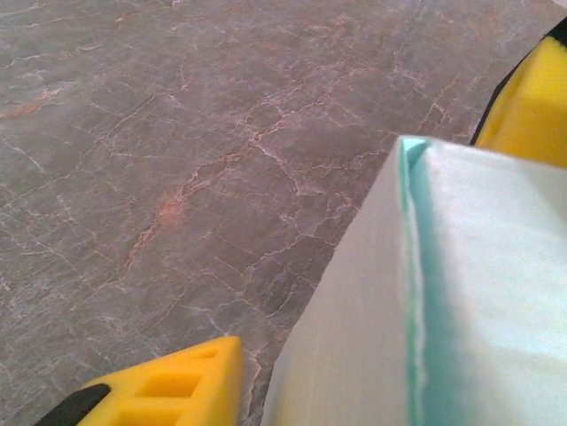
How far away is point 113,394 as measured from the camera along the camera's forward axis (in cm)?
6.3

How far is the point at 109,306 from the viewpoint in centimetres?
12.4

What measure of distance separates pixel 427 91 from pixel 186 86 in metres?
0.171

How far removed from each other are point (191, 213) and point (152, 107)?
0.077 m

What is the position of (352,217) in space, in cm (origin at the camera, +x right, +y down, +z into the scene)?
(3.5, 0.2, 16.8)

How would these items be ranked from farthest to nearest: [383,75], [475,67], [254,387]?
[475,67] → [383,75] → [254,387]

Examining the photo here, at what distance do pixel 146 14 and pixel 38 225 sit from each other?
19.2cm

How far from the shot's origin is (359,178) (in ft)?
0.608

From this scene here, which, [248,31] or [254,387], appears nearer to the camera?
[254,387]

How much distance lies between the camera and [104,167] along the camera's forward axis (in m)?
0.163

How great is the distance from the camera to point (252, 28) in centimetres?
27.0

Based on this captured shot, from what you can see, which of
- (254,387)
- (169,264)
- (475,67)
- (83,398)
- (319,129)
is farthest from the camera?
(475,67)

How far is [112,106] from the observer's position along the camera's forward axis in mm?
189

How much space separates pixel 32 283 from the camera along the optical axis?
125 millimetres

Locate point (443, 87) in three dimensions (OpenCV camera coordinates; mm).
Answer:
(124, -95, 262)

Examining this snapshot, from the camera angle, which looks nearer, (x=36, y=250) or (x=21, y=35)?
(x=36, y=250)

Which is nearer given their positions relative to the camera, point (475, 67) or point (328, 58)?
point (328, 58)

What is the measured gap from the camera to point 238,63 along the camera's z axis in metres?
0.236

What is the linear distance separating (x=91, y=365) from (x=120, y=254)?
42 millimetres

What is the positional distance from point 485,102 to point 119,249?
0.879 feet

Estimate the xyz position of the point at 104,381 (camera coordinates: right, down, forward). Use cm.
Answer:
(-3.4, 3.3, 6.7)

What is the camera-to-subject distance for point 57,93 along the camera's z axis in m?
0.188
